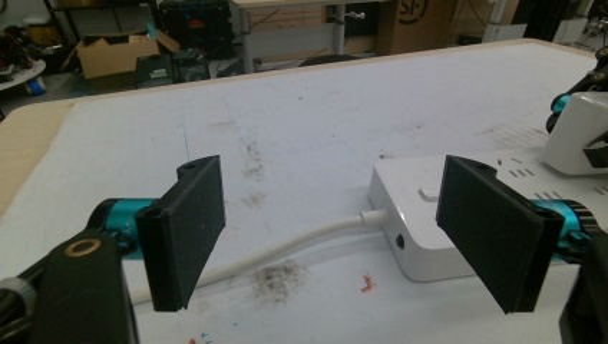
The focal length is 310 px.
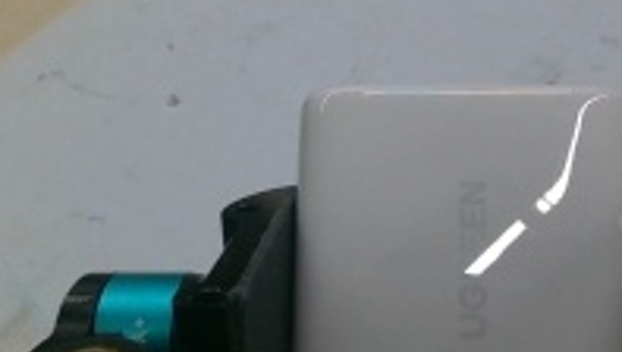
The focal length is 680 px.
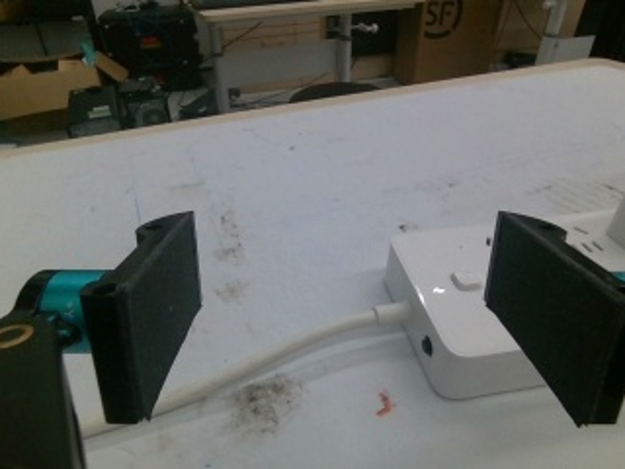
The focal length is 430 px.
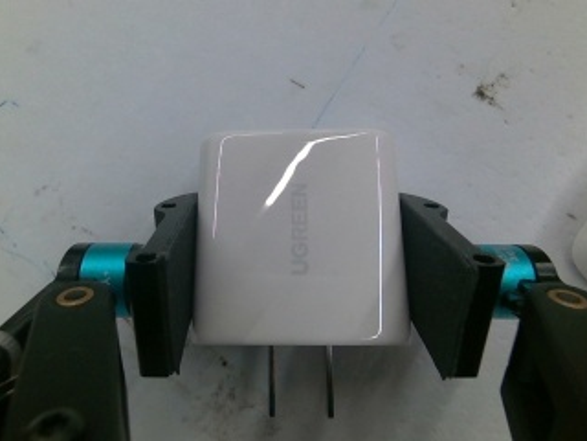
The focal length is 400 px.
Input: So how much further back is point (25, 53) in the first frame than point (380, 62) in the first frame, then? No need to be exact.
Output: around 66 inches
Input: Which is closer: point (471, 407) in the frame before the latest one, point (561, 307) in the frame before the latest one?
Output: point (561, 307) in the frame before the latest one
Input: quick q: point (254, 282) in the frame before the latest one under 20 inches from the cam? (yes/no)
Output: yes
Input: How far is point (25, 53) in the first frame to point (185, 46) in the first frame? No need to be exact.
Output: around 43 inches
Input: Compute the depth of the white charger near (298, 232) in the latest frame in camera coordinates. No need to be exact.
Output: around 3 inches
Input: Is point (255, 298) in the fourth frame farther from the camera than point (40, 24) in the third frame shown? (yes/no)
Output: no
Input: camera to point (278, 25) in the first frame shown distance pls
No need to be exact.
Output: around 87 inches
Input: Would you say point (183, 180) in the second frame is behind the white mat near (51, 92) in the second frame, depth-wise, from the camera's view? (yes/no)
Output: no
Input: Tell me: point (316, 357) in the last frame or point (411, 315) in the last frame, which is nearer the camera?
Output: point (411, 315) in the last frame
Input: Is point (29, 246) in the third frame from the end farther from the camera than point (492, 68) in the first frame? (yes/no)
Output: no
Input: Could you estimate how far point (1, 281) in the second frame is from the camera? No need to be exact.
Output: around 10 inches
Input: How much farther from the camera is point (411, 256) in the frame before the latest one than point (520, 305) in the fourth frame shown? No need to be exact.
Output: 6 inches
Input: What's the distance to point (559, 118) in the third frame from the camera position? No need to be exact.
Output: around 18 inches
